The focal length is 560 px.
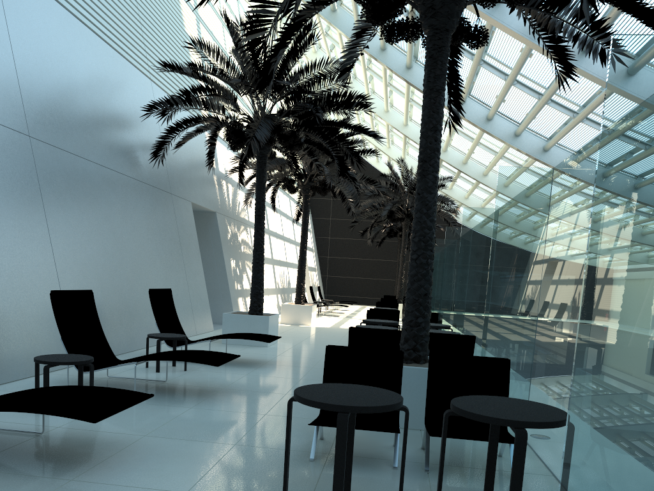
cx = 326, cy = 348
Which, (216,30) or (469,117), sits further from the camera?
(216,30)

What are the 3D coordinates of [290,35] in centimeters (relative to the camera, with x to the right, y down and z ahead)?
(-43, -374, 664)

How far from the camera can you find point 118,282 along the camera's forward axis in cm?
973

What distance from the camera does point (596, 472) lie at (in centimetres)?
275

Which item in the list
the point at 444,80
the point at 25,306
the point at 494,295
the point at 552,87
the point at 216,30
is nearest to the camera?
the point at 494,295

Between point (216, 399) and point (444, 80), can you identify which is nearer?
point (444, 80)

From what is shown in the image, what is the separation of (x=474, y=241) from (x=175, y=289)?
6.82m

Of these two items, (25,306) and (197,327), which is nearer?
(25,306)

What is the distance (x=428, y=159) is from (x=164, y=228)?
7736mm

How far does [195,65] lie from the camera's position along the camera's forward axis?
39.5 ft

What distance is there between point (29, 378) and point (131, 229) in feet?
14.3

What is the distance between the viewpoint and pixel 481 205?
2856 cm

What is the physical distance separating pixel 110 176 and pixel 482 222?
6562mm

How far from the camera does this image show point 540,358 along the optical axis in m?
5.21

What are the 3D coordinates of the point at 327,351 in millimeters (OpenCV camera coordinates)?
(9, 19, 5082)

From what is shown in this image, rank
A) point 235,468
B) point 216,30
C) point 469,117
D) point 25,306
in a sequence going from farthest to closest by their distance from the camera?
point 216,30
point 469,117
point 25,306
point 235,468

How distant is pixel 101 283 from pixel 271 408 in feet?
15.1

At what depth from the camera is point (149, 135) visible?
12.0m

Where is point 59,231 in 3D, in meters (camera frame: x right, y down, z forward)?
(-3.94, -1.74, 8.21)

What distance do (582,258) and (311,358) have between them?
6.55 meters

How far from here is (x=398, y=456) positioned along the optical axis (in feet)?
15.7

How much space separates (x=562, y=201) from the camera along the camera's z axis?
4897 millimetres

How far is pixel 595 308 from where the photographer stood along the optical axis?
267cm
